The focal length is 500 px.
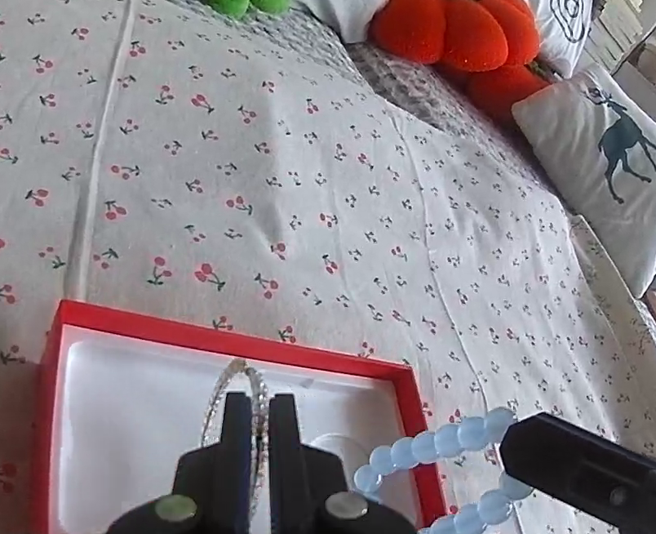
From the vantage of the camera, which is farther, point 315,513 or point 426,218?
point 426,218

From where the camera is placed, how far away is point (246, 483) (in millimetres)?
83

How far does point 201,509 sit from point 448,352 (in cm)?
32.6

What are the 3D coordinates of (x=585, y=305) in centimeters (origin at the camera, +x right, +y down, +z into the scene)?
(33.7, 4.7, 59.2)

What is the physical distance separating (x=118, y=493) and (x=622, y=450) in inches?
6.39

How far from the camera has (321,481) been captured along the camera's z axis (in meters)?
0.09

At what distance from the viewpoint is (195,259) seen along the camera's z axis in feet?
0.90

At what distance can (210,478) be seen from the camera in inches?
3.29

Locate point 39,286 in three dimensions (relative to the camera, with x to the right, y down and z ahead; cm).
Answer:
(-13.6, 0.8, 21.1)

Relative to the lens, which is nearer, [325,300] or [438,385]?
[325,300]

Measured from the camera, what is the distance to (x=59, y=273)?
0.22 metres

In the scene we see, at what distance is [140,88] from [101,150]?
6.2cm

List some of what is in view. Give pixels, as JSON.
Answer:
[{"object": "blue bead bracelet", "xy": [443, 447]}]

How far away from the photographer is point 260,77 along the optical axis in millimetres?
389

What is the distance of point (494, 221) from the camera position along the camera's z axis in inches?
21.21

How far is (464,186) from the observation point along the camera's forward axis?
547 millimetres

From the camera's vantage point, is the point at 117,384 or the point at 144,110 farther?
the point at 144,110

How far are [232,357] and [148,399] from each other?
43mm
